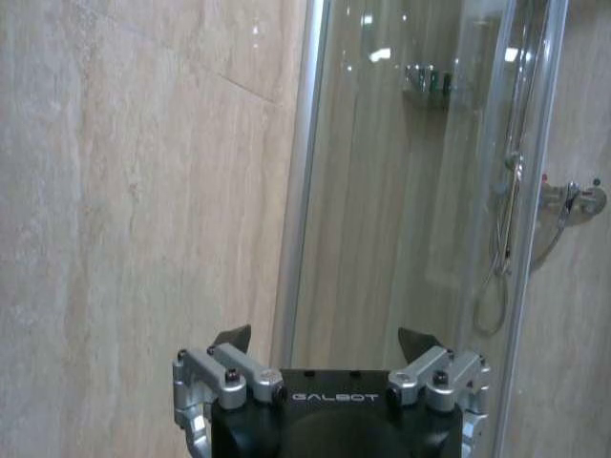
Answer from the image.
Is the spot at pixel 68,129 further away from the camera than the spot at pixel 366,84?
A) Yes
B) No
B)

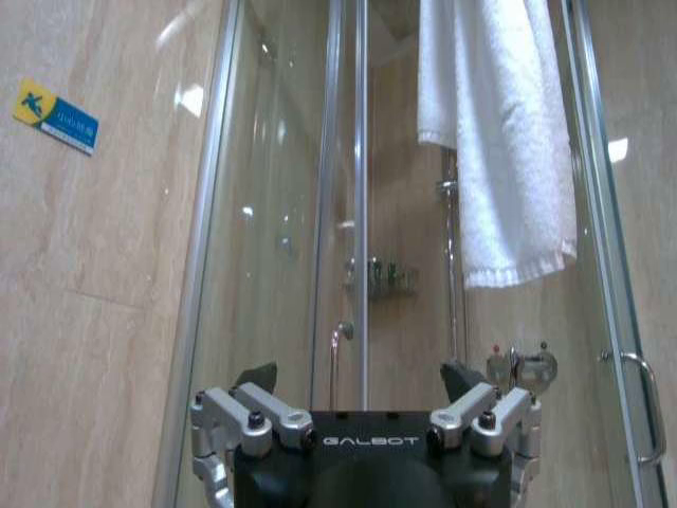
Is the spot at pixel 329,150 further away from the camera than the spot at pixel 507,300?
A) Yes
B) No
B)

